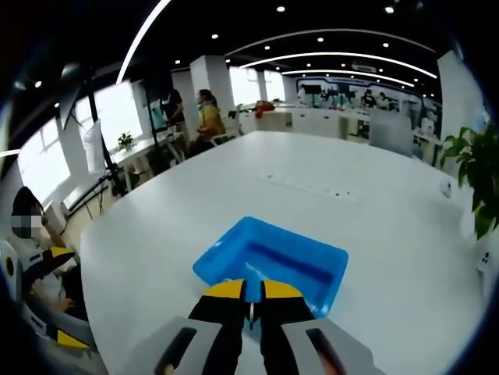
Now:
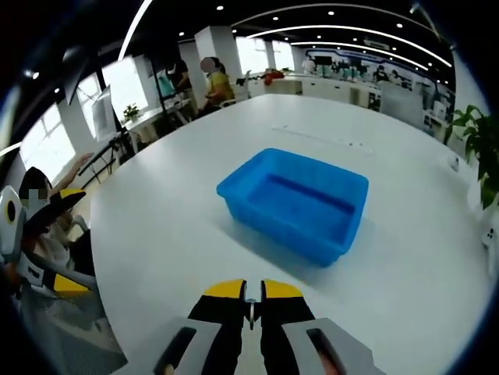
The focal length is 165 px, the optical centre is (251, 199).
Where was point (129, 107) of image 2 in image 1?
[123, 135]
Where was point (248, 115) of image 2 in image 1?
[236, 158]
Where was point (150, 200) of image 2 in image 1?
[137, 256]
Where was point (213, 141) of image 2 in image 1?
[198, 192]
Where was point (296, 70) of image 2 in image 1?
[287, 100]
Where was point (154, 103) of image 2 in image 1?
[148, 133]
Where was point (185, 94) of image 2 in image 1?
[178, 127]
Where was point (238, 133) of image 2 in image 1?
[223, 184]
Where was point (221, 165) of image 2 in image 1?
[204, 224]
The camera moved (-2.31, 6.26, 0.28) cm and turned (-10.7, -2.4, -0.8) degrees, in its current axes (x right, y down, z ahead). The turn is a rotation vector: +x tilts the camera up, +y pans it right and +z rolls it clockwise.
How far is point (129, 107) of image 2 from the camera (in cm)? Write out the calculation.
Same point in image 1: (123, 135)
Lens distortion: too large to triangulate
Depth ≈ 193.1 cm
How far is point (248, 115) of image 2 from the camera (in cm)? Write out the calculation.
Same point in image 1: (236, 158)
Lens distortion: too large to triangulate
Depth ≈ 60.7 cm
